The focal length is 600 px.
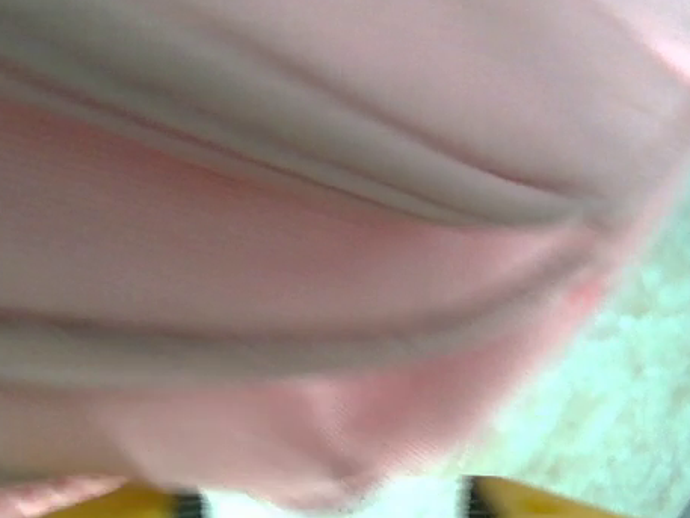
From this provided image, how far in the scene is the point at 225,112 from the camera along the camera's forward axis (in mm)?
168

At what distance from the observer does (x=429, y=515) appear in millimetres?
313

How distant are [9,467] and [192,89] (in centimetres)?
12.4

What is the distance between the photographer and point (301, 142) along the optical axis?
0.184 metres

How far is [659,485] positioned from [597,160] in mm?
344

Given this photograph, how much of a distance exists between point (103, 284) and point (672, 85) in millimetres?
262

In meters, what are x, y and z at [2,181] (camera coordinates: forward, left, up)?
(0.147, 0.086, 0.019)

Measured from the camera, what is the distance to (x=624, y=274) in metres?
0.321

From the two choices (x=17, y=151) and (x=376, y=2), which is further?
(x=376, y=2)

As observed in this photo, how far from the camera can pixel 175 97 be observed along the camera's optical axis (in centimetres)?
15.9

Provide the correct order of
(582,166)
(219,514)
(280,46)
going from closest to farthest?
1. (280,46)
2. (219,514)
3. (582,166)

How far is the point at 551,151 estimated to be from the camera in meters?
0.257

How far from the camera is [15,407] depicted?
0.164 metres

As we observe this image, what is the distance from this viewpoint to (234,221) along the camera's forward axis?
0.599ft

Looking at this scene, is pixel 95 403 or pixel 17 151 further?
pixel 95 403

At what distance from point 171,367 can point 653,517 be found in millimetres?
495

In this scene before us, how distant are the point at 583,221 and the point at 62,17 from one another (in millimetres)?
239

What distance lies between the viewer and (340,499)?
10.52 inches

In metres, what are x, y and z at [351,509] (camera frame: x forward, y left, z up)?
(0.275, -0.003, -0.118)

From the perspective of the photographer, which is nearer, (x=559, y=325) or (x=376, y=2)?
(x=376, y=2)

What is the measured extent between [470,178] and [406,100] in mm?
50

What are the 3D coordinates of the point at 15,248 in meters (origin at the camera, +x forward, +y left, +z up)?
(0.152, 0.086, 0.003)

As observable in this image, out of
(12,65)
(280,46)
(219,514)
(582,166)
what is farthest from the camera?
(582,166)
